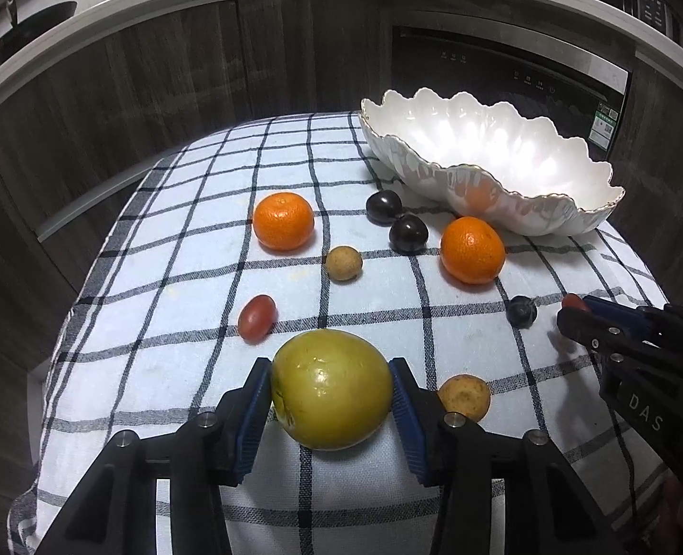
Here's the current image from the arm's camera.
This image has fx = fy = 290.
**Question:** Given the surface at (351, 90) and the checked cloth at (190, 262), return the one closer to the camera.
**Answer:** checked cloth at (190, 262)

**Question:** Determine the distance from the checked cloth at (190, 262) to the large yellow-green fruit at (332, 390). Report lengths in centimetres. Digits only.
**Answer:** 16.8

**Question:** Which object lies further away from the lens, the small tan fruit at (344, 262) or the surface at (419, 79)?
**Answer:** surface at (419, 79)

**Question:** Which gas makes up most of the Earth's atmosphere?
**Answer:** Nitrogen.

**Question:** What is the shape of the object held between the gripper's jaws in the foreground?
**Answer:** It is rounded and slightly oval.

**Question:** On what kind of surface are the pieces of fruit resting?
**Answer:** They are resting on a surface covered with a white cloth that has a dark checked pattern.

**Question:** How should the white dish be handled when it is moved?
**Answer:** Gently, with a secure grip.

